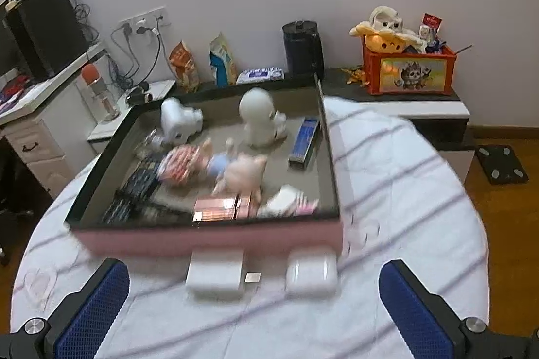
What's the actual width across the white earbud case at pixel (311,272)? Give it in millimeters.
41
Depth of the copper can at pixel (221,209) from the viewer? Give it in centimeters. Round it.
26
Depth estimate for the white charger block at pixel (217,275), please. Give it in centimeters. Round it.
25
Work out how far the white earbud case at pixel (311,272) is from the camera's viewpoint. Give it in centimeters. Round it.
23
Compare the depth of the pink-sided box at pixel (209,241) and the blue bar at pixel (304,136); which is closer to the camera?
pink-sided box
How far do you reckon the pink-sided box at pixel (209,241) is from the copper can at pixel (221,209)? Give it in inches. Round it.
1
